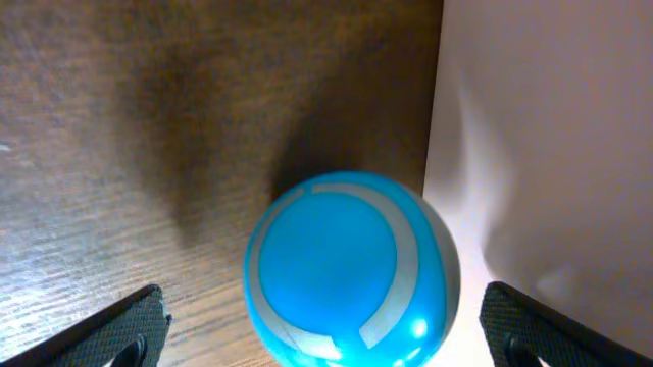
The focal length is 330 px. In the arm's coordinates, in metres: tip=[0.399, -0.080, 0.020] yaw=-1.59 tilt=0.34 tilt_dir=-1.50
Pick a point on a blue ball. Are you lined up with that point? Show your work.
Blue ball: pixel (352, 271)
Where the gripper would land: (294, 239)
Error right in the image ~ 0.002 m
Error up in the image ~ 0.023 m, after correcting for the viewing angle (in raw pixels, the point is below the landing spot)
Image right, in the arm's axes = (cos(yaw), sin(yaw)) = (cos(-1.59), sin(-1.59)) = (-0.019, -1.000)
Image up, in the arm's axes = (-sin(yaw), cos(yaw)) = (1.000, -0.019)
Move = error right * image right + error up * image up = 0.002 * (-0.019, -1.000) + 0.023 * (1.000, -0.019) = (0.023, -0.002) m
Target = tip + move = (0.399, -0.080) + (0.023, -0.002) = (0.422, -0.082) m
Distance to move = sqrt(0.023**2 + (-0.002)**2) = 0.023 m
Lined up (within 0.02 m)? 0.023 >= 0.02, so no
